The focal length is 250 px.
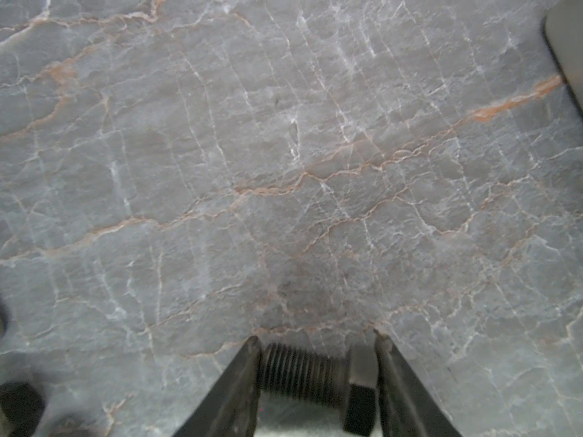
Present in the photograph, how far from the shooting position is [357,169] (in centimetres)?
10.5

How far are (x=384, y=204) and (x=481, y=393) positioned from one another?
81 millimetres

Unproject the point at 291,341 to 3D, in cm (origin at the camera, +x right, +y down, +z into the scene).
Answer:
(0.1, 4.6, 10.1)

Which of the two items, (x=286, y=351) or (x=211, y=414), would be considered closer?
(x=211, y=414)

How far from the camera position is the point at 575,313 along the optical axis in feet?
0.305

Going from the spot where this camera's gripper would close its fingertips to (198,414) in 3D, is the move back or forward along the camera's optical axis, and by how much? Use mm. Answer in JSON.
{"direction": "back", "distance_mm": 32}

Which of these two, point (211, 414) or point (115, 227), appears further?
point (115, 227)

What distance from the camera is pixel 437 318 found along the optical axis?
97 mm

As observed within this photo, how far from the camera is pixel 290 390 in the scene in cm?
9.0

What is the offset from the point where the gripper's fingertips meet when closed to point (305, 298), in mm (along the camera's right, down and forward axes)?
(-3, -17, 7)

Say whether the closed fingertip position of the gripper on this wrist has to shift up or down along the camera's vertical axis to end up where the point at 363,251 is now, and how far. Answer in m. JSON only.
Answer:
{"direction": "up", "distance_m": 0.034}

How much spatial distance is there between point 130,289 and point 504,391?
15.6 centimetres

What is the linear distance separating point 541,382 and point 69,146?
21.8cm

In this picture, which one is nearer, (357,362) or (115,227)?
(357,362)

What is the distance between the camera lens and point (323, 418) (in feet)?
0.321

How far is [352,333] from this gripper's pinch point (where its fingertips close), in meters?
0.017

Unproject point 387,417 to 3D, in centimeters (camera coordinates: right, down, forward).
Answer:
(3.2, 6.1, 8.0)

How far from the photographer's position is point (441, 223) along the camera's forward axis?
0.330 feet

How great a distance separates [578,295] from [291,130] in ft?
0.461

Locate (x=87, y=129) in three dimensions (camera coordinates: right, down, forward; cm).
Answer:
(-8.7, -3.6, 11.6)

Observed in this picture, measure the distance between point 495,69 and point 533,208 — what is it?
0.208 feet

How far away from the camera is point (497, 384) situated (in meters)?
0.093

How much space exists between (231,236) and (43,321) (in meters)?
0.078

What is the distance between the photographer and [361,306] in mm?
100

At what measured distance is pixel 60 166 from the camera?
11.5 cm
